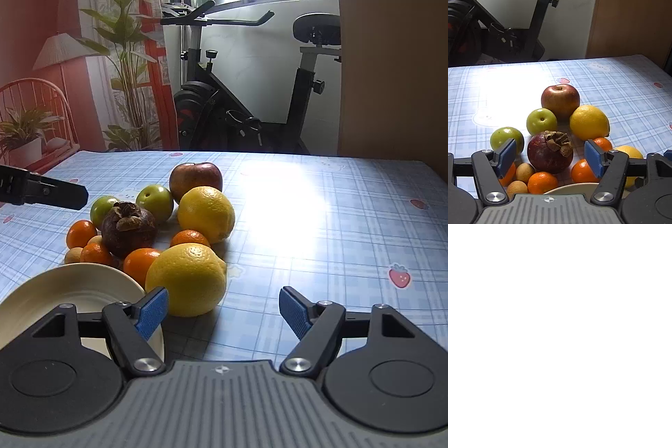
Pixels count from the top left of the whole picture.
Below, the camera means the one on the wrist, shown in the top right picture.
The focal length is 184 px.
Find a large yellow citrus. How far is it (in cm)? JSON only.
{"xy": [589, 121], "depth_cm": 26.3}
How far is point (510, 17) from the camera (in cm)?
123.1
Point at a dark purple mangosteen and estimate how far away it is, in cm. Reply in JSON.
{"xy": [551, 152], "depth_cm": 21.3}
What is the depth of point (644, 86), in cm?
43.6
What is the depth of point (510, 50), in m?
1.06
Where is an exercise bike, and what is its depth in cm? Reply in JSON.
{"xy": [494, 26], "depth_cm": 80.3}
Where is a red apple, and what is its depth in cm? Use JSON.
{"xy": [560, 100], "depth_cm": 29.4}
